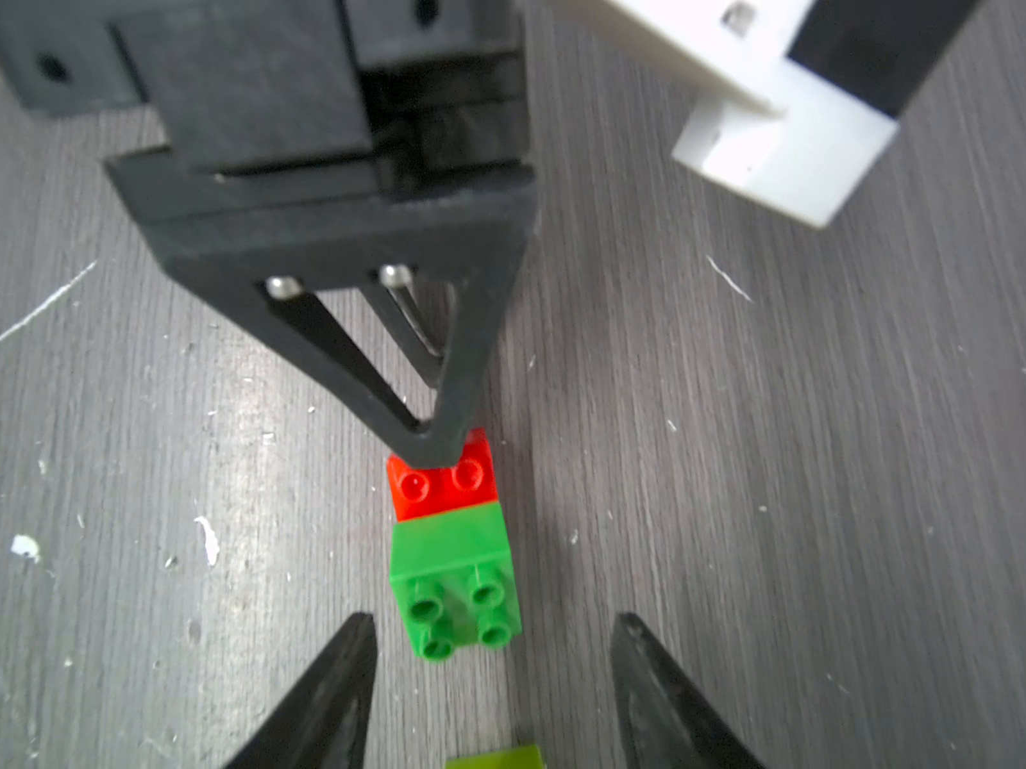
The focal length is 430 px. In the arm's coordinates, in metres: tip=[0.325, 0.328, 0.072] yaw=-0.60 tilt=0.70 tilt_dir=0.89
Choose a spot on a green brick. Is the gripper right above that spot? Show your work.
Green brick: pixel (453, 573)
Spot straight below the gripper: (504, 611)
Gap right in the picture ~ -0.013 m
Gap up in the picture ~ 0.010 m
Picture right, in the arm's axes = (cos(yaw), sin(yaw)) = (cos(-0.60), sin(-0.60)) = (0.825, -0.565)
Picture up, in the arm's axes = (-sin(yaw), cos(yaw)) = (0.565, 0.825)
Move = gap right * picture right + gap up * picture up = -0.013 * (0.825, -0.565) + 0.010 * (0.565, 0.825) = (-0.005, 0.016) m
New position = tip + move = (0.325, 0.328) + (-0.005, 0.016) = (0.320, 0.344) m
Distance to move = sqrt((-0.005)**2 + 0.016**2) = 0.017 m
Lined up (within 0.02 m)? 0.017 < 0.02, so yes
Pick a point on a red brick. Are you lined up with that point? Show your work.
Red brick: pixel (441, 493)
Spot straight below the gripper: (504, 611)
Gap right in the picture ~ -0.018 m
Gap up in the picture ~ 0.029 m
Picture right, in the arm's axes = (cos(yaw), sin(yaw)) = (cos(-0.60), sin(-0.60)) = (0.825, -0.565)
Picture up, in the arm's axes = (-sin(yaw), cos(yaw)) = (0.565, 0.825)
Move = gap right * picture right + gap up * picture up = -0.018 * (0.825, -0.565) + 0.029 * (0.565, 0.825) = (0.002, 0.034) m
New position = tip + move = (0.325, 0.328) + (0.002, 0.034) = (0.327, 0.362) m
Distance to move = sqrt(0.002**2 + 0.034**2) = 0.034 m
Lined up (within 0.02 m)? 0.034 >= 0.02, so no
